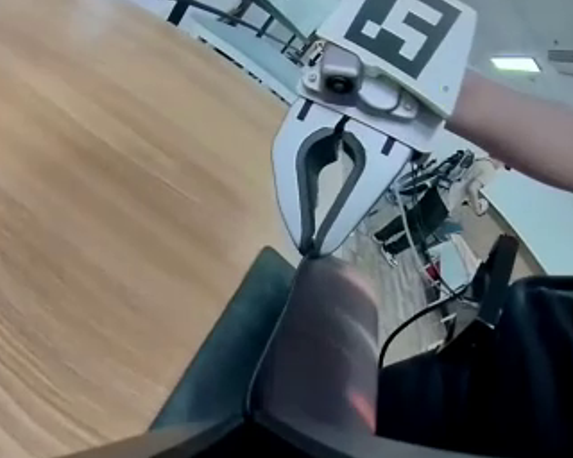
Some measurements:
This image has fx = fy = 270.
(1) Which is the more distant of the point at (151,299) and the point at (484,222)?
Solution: the point at (484,222)
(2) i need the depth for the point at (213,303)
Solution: 17 cm
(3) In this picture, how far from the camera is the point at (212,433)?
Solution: 7 cm
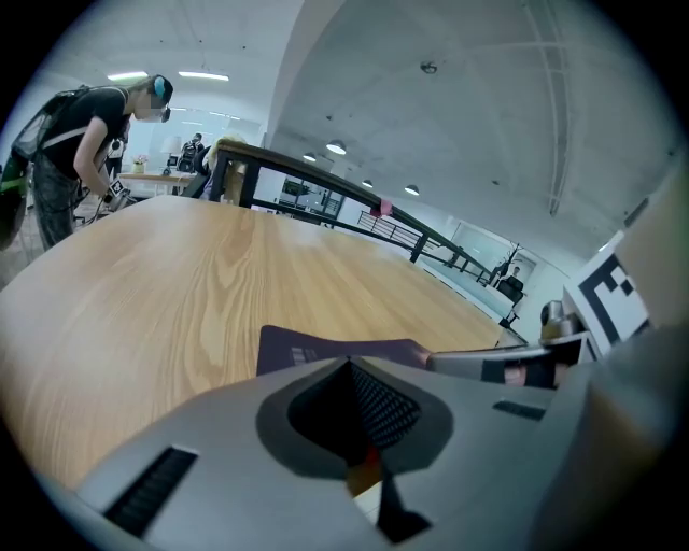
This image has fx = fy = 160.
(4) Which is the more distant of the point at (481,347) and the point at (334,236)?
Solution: the point at (334,236)
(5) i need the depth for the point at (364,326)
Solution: 22 cm
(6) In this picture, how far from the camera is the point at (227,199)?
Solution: 69 cm
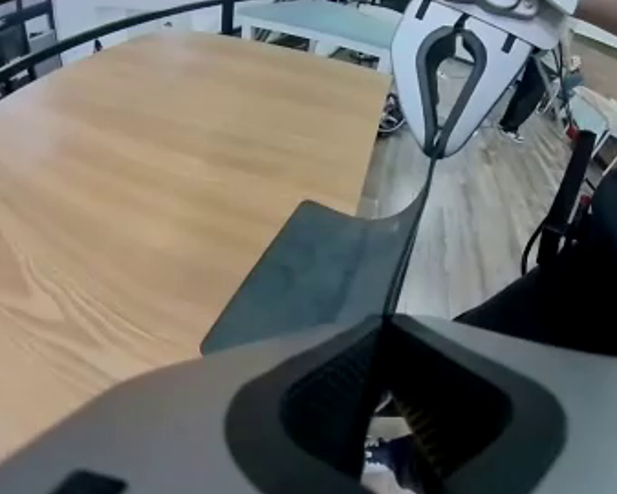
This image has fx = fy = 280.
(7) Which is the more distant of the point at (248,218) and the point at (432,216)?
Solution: the point at (432,216)
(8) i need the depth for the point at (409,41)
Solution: 14 cm
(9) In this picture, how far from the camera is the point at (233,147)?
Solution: 39 cm
